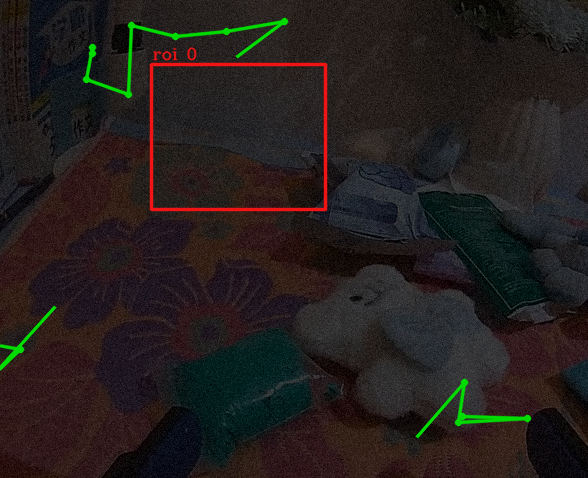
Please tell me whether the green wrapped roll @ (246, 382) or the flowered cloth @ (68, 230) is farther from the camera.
the flowered cloth
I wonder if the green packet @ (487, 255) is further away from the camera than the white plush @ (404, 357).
yes
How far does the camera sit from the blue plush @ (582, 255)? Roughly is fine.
around 20 cm
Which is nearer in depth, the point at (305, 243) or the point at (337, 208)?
the point at (337, 208)
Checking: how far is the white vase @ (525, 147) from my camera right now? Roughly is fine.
around 30 cm
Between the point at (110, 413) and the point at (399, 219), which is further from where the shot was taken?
the point at (399, 219)
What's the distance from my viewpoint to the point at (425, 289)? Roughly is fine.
around 23 cm
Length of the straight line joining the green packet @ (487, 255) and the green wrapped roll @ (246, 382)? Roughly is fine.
around 17 cm
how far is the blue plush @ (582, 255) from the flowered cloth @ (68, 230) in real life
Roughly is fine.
around 36 cm
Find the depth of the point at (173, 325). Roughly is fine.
around 19 cm
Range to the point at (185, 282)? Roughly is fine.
around 22 cm
